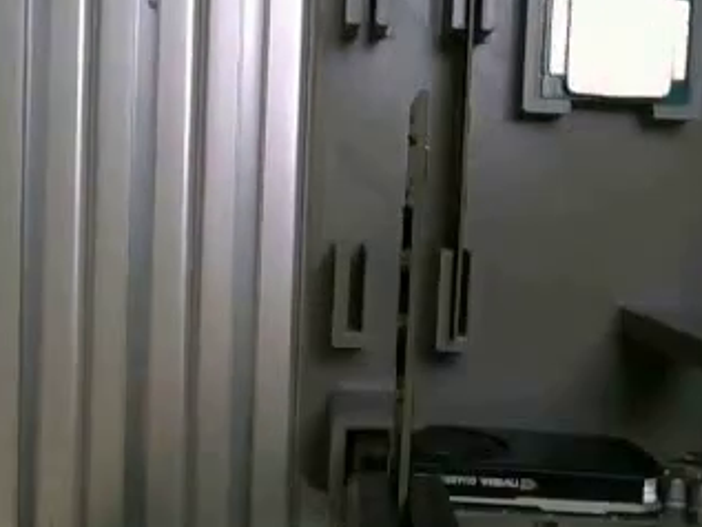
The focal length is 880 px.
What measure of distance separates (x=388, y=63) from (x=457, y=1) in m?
0.04

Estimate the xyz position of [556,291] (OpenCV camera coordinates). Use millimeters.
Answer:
(76, 10, 326)

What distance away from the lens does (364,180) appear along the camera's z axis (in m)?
0.32

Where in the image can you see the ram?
(410,286)

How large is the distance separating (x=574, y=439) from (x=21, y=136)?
0.736ft

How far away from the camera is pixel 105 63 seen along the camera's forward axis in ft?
1.04

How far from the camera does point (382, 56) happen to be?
0.32m

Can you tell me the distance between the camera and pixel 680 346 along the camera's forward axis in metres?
0.28

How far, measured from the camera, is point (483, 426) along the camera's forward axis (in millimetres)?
328

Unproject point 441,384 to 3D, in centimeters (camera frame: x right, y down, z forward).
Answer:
(3.3, 4.5, 32.5)

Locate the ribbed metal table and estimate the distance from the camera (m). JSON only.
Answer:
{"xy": [58, 262], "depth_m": 0.321}

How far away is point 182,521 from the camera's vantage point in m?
0.33

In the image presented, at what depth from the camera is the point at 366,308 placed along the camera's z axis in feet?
1.00

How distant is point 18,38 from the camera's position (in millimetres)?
315

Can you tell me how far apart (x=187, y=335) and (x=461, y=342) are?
0.10m

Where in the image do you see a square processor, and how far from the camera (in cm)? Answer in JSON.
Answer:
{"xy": [625, 38], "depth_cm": 30.6}

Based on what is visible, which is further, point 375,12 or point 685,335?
point 375,12

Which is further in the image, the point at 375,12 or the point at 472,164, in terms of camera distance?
the point at 472,164

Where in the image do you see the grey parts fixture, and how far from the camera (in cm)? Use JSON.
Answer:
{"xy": [568, 262], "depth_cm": 32.5}

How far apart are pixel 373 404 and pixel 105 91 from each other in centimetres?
15.0

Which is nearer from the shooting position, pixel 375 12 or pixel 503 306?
pixel 375 12
